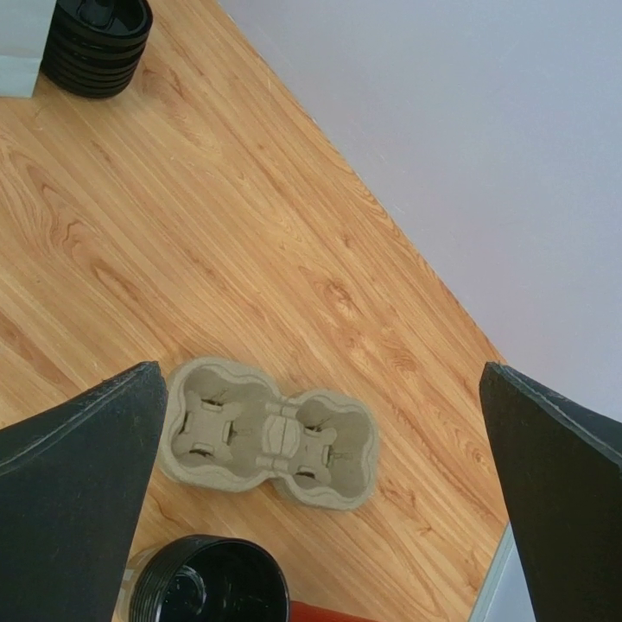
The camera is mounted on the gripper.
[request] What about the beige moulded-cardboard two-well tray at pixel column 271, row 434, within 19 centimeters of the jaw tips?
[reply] no
